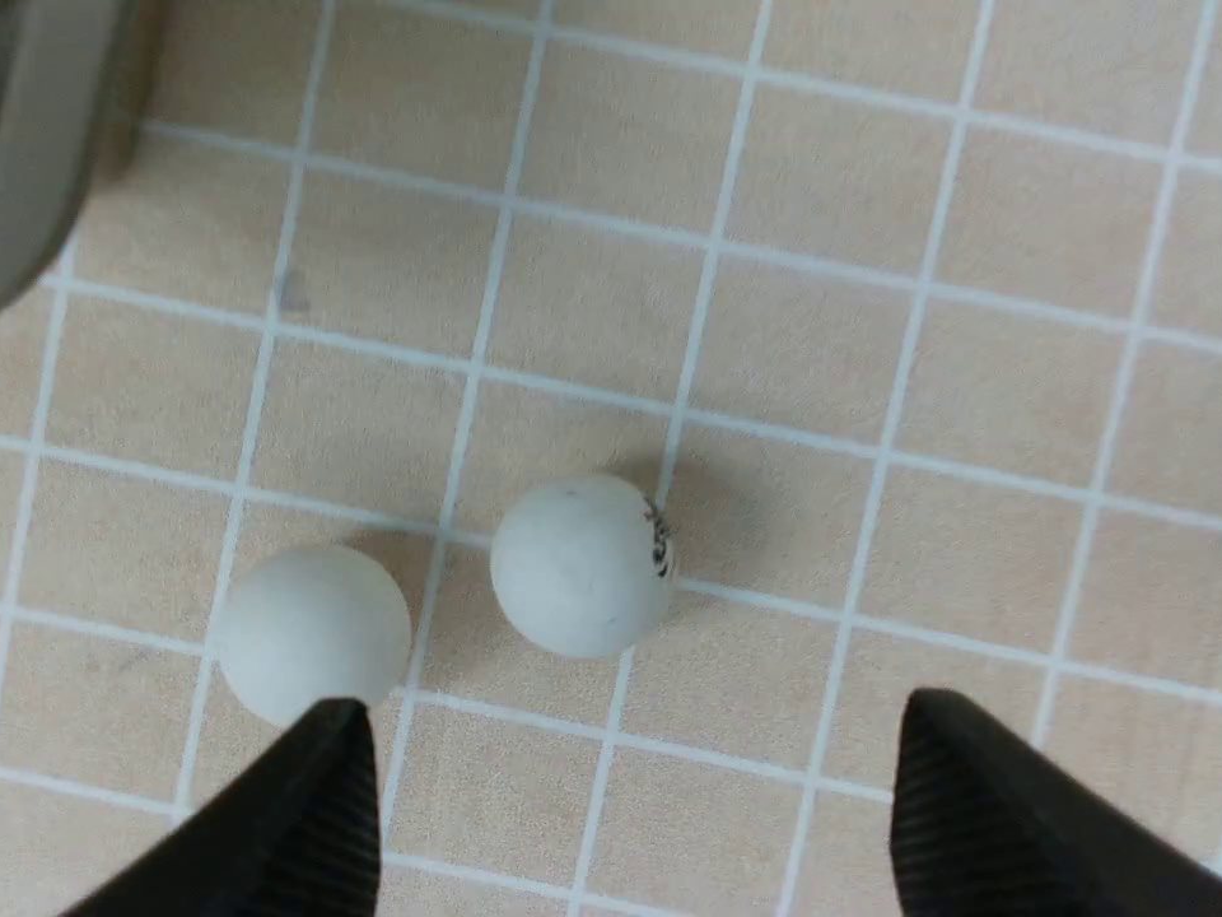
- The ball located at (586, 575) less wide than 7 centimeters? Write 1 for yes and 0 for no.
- 1
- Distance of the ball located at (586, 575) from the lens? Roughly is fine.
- Roughly 23 centimeters
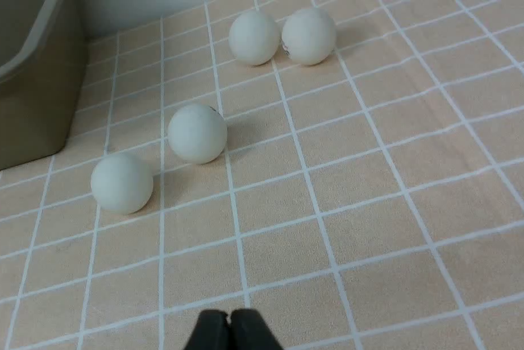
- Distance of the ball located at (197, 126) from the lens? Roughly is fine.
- Roughly 33 centimeters
